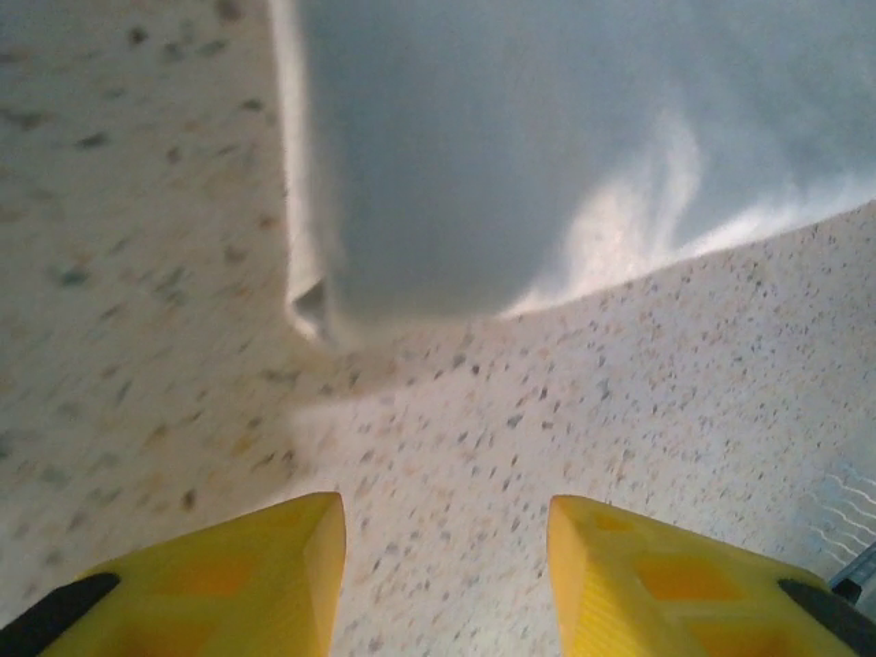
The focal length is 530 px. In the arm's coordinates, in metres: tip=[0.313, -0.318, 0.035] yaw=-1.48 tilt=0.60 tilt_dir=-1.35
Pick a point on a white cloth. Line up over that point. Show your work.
White cloth: at (497, 156)
Going straight down, the gripper lands at: (386, 460)
Offset right in the image ≈ 0.024 m
Offset up in the image ≈ 0.058 m
Image right, in the arm's axes = (cos(yaw), sin(yaw)) = (cos(-1.48), sin(-1.48)) = (0.091, -0.996)
Image up, in the arm's axes = (-sin(yaw), cos(yaw)) = (0.996, 0.091)
Move = offset right × image right + offset up × image up = 0.024 × (0.091, -0.996) + 0.058 × (0.996, 0.091) = (0.060, -0.019) m
Target = tip + move = (0.313, -0.318) + (0.060, -0.019) = (0.373, -0.337) m
Length of the move = √(0.060² + (-0.019)²) = 0.063 m
Lined up before moving (within 0.02 m)? 0.063 ≥ 0.02, so no
